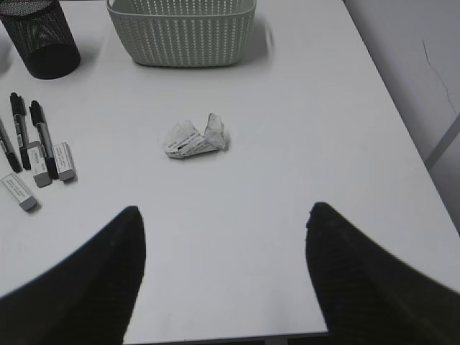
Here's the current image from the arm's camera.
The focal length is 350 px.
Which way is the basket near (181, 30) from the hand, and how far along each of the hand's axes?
5.4 centimetres left / 3.5 centimetres up / 39.7 centimetres forward
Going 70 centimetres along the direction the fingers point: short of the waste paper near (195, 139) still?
no
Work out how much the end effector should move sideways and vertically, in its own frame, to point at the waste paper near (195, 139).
3.4 centimetres left / 7.8 centimetres down
